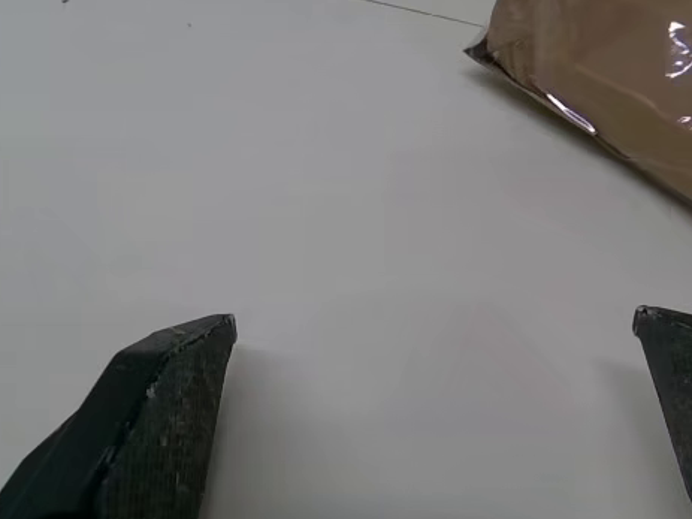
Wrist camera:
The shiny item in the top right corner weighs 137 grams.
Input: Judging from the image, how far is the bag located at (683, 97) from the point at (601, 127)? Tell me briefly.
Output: Around 0.9in.
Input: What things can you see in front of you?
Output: Brown shiny package, white surface, black gripper fingers
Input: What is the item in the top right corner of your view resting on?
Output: It is resting on a white surface.
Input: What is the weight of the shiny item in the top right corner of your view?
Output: It weighs 137 grams.
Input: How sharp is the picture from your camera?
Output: The picture is somewhat soft and lacks fine detail, especially across the pale surface.
